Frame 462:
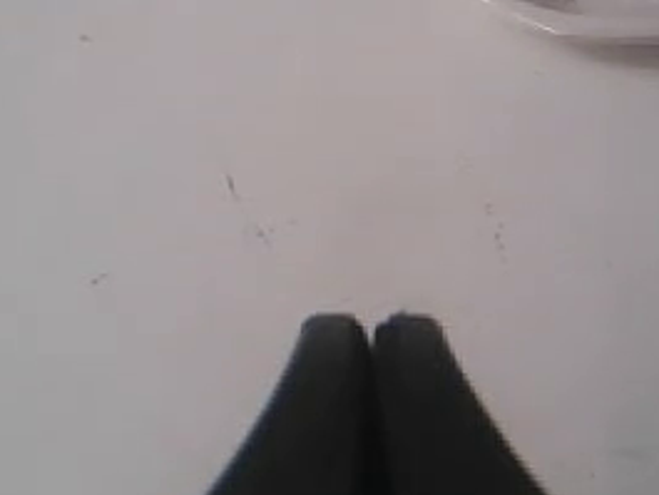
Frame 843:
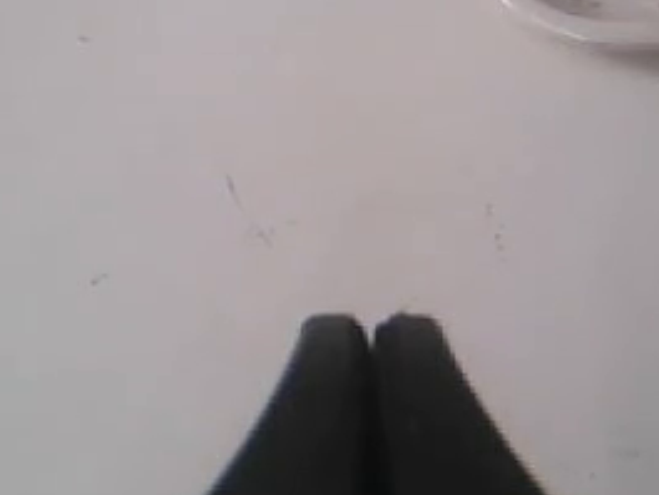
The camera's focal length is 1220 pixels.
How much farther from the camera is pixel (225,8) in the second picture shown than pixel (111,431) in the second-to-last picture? 6.8 cm
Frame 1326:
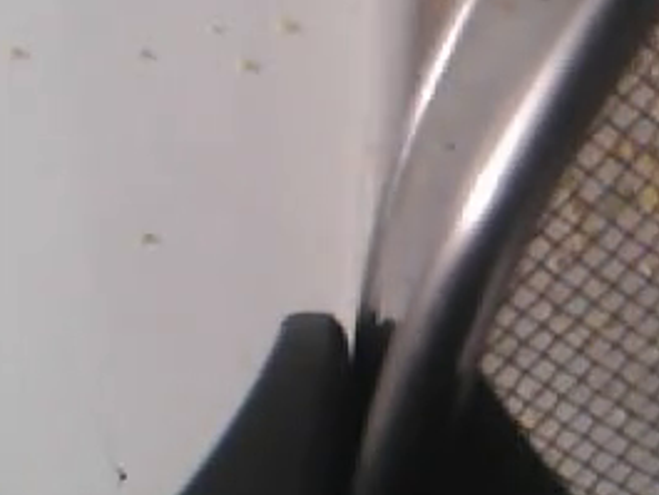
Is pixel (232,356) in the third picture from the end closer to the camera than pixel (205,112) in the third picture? No
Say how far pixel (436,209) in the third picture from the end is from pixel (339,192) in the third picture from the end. 2.2 cm
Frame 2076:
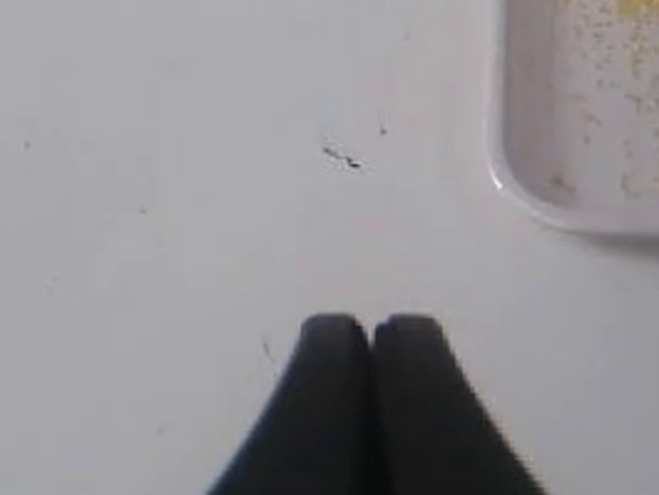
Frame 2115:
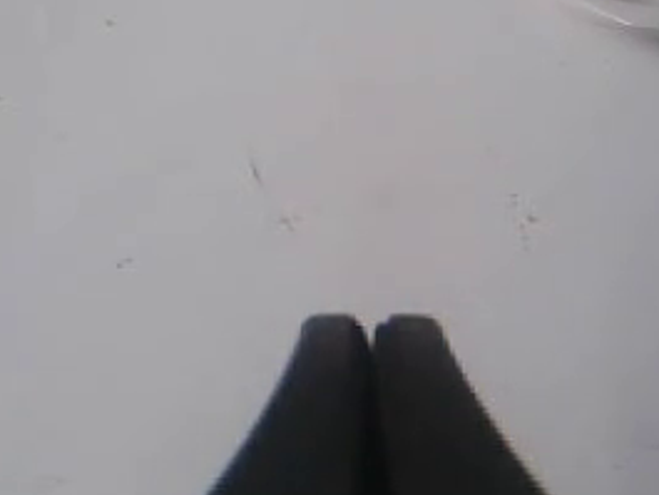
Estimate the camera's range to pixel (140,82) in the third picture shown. 17.2 cm
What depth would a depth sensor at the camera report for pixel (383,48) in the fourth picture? 42.0 cm
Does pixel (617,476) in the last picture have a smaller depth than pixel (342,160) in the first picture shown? Yes
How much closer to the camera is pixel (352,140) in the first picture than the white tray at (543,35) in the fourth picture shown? 13.5 cm
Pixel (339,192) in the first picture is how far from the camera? 27.0 cm
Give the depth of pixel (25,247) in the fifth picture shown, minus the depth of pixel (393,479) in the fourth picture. 18.7 cm
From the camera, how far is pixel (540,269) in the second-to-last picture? 36.7 cm
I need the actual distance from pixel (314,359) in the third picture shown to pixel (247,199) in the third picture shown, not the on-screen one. 7.7 cm
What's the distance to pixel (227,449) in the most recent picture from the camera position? 24.7 cm
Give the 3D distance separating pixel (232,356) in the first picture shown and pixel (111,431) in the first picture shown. 2.7 cm
